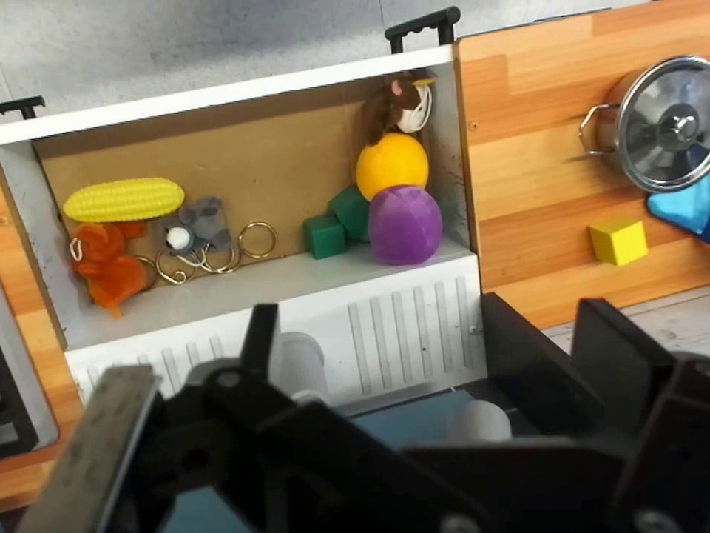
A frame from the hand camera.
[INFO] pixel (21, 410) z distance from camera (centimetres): 38.8
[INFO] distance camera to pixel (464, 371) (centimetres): 47.7
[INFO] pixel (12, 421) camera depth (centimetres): 38.7
